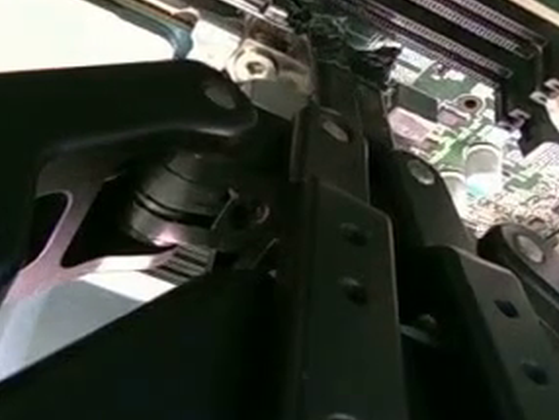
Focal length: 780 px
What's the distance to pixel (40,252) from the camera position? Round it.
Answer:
4in
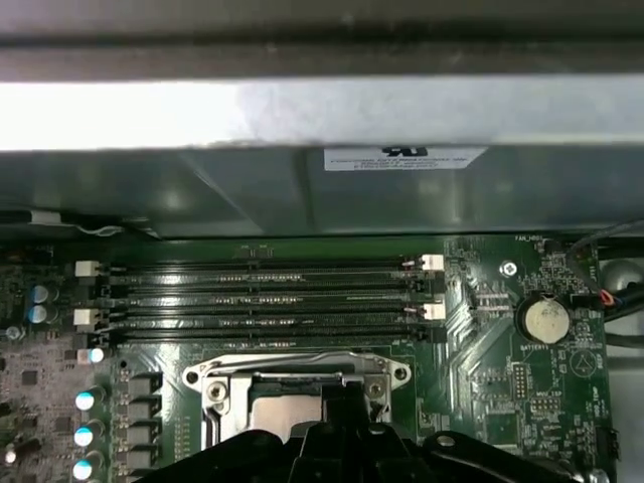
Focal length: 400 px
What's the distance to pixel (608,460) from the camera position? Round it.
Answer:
7in
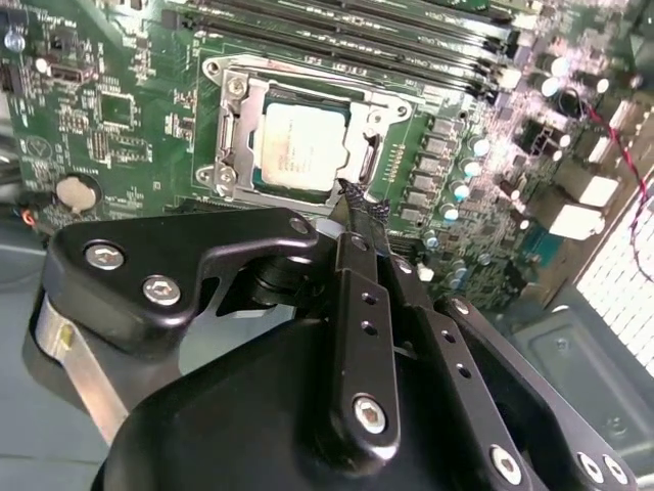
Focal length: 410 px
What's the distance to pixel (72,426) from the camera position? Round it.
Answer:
6in
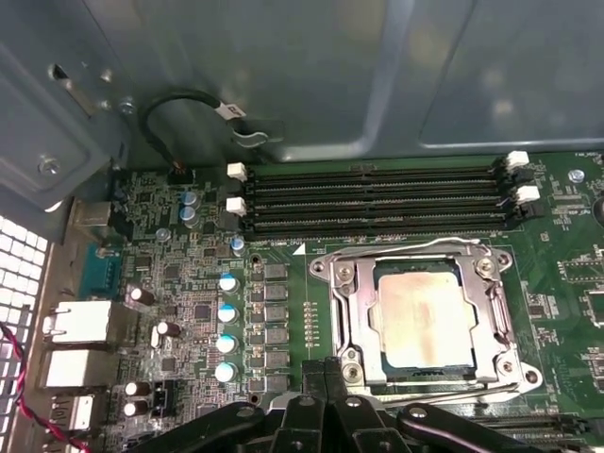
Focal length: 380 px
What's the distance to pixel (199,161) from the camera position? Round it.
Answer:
8in
